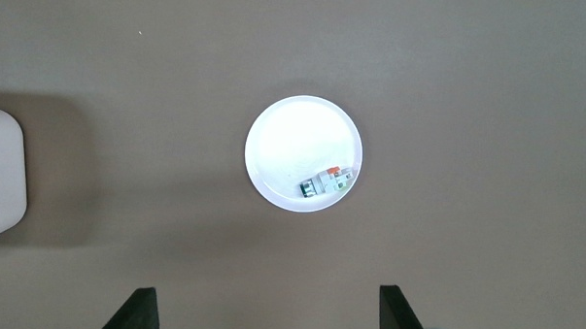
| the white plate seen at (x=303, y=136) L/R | right |
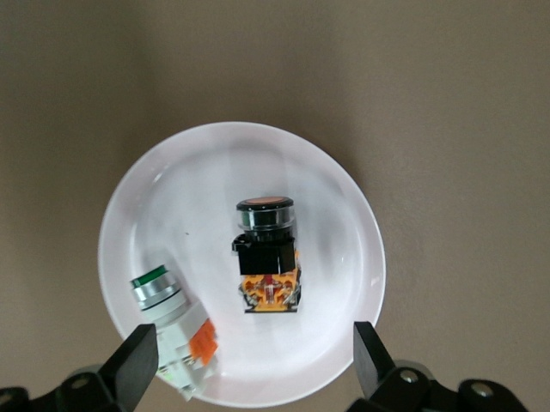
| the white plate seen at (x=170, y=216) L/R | left |
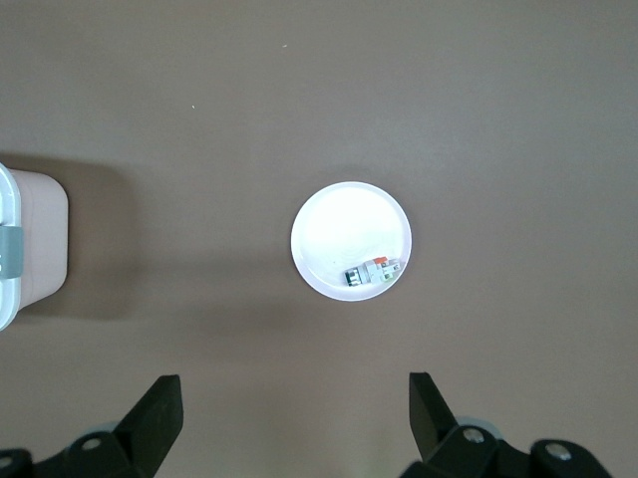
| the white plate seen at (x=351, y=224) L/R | right |
